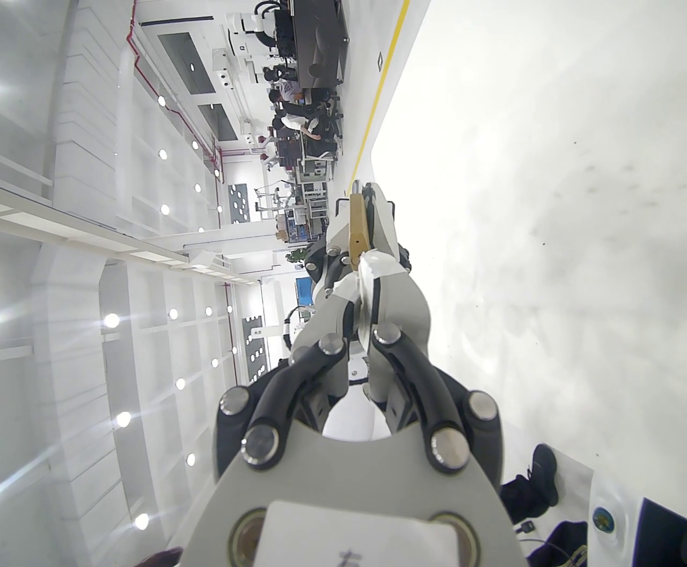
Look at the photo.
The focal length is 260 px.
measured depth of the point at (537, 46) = 209 mm
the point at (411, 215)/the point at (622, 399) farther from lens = The point at (411, 215)
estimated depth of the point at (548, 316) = 250 mm
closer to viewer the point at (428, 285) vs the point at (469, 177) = The point at (469, 177)
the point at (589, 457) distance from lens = 220 mm
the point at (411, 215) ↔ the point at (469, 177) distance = 196 mm
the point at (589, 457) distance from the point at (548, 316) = 137 mm
